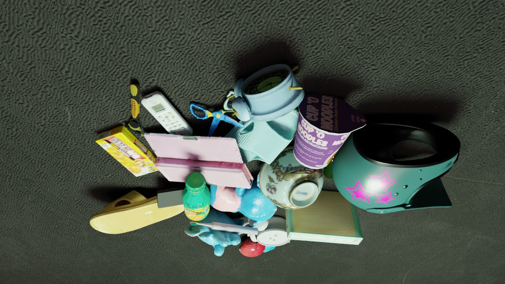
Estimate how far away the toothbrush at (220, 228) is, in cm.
97.6
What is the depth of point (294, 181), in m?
0.811
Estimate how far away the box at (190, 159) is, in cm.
84.7
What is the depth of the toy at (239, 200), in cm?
95.6
